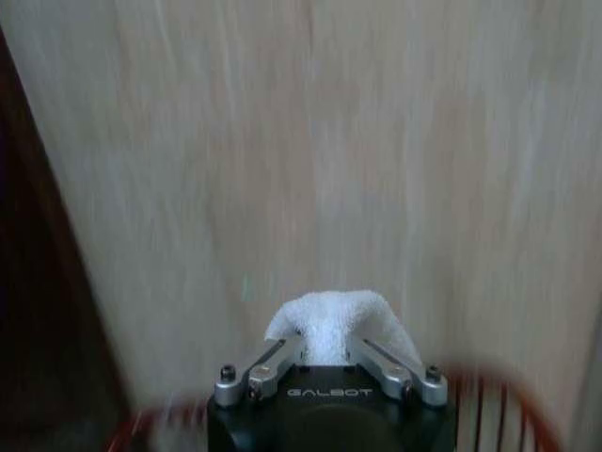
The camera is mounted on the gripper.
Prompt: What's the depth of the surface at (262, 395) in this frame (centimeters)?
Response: 12.8 centimeters

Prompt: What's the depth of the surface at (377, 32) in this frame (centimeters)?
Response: 24.0 centimeters

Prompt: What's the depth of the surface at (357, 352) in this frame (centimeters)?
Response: 15.8 centimeters

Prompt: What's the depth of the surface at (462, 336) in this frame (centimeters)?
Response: 31.2 centimeters

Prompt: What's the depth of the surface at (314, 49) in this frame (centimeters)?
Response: 24.5 centimeters

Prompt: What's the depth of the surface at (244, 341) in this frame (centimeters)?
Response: 32.5 centimeters

